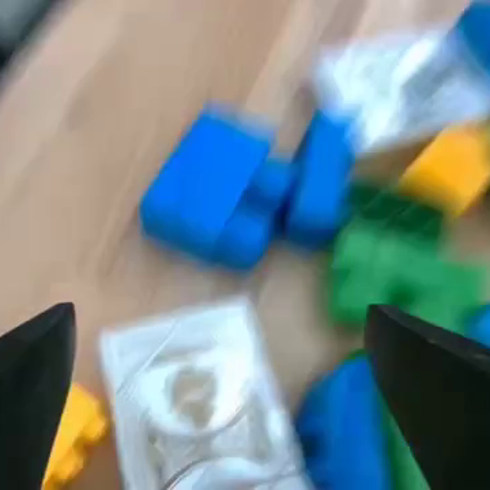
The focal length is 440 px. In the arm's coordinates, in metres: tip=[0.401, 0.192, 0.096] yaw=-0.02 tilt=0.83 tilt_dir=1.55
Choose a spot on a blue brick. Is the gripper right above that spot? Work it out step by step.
Blue brick: at (214, 184)
Where the gripper would land: (208, 380)
Error right in the picture ~ 0.002 m
Error up in the picture ~ 0.079 m
Picture right, in the arm's axes = (cos(yaw), sin(yaw)) = (cos(-0.02), sin(-0.02)) = (1.000, -0.020)
Picture up, in the arm's axes = (-sin(yaw), cos(yaw)) = (0.020, 1.000)
Move = error right * picture right + error up * picture up = 0.002 * (1.000, -0.020) + 0.079 * (0.020, 1.000) = (0.004, 0.079) m
New position = tip + move = (0.401, 0.192) + (0.004, 0.079) = (0.405, 0.271) m
Distance to move = sqrt(0.004**2 + 0.079**2) = 0.079 m
Lined up (within 0.02 m)? 0.079 >= 0.02, so no
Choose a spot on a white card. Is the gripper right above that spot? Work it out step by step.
White card: at (202, 388)
Where the gripper would land: (208, 380)
Error right in the picture ~ -0.003 m
Error up in the picture ~ -0.003 m
Picture right, in the arm's axes = (cos(yaw), sin(yaw)) = (cos(-0.02), sin(-0.02)) = (1.000, -0.020)
Picture up, in the arm's axes = (-sin(yaw), cos(yaw)) = (0.020, 1.000)
Move = error right * picture right + error up * picture up = -0.003 * (1.000, -0.020) + (-0.003) * (0.020, 1.000) = (-0.003, -0.003) m
New position = tip + move = (0.401, 0.192) + (-0.003, -0.003) = (0.398, 0.189) m
Distance to move = sqrt((-0.003)**2 + (-0.003)**2) = 0.004 m
Lined up (within 0.02 m)? 0.004 < 0.02, so yes
